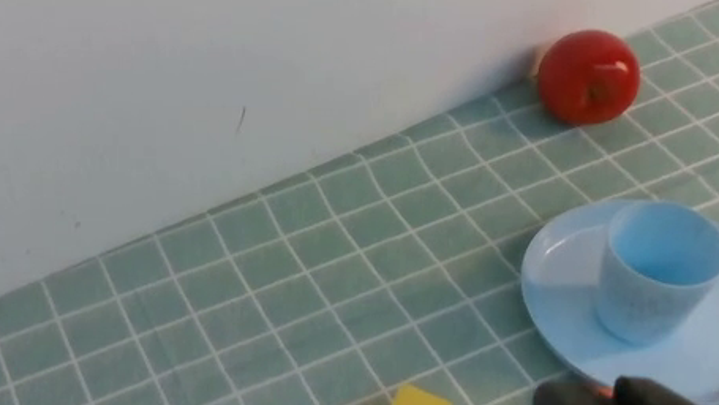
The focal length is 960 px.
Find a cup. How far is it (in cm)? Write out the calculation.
Pixel: (666, 255)
Edges: (605, 327), (693, 212)
Apparent span = √((693 - 605)² + (327 - 212)²) = 145 px
Real span ≈ 10.6 cm
Depth = focal length × real span / apparent span = 960 × 10.6 / 145 = 70.2 cm
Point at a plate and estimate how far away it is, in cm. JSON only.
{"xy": [694, 361], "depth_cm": 69.2}
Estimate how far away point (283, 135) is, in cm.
79.0
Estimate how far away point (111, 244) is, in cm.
78.8
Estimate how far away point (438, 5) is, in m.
0.766
